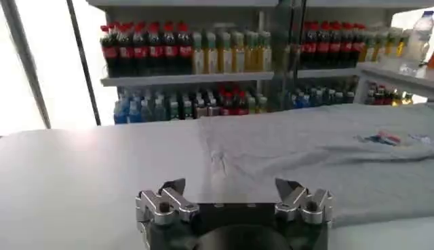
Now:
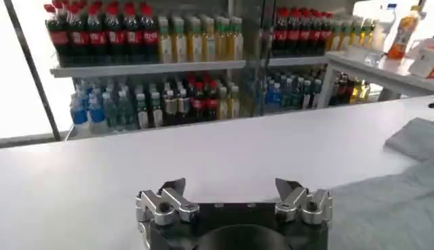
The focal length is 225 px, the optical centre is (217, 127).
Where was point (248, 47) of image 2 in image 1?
[276, 59]
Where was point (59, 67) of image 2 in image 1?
[108, 77]
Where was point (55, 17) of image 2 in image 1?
[108, 35]
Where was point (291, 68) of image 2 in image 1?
[323, 81]
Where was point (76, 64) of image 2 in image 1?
[122, 75]
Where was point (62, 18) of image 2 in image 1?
[113, 35]
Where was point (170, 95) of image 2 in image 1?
[201, 104]
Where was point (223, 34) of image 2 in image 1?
[252, 48]
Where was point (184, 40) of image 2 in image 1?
[216, 53]
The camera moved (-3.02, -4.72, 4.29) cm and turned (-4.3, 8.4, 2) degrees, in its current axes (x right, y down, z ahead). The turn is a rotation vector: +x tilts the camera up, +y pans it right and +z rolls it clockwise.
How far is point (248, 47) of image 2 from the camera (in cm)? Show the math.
Match in image 1: (276, 59)
Lens distortion: small
Corrected for the turn = (276, 59) rotated by (4.3, -8.4, -2) degrees = (240, 41)
Shift in x = 240 - 248 = -8 px, too small to triangulate
Estimated depth ≈ 113.3 cm
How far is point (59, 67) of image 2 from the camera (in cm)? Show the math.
Match in image 1: (108, 77)
Lens distortion: small
Corrected for the turn = (108, 77) rotated by (4.3, -8.4, -2) degrees = (59, 58)
Shift in y = 58 - 67 = -9 px, too small to triangulate
Estimated depth ≈ 94.2 cm
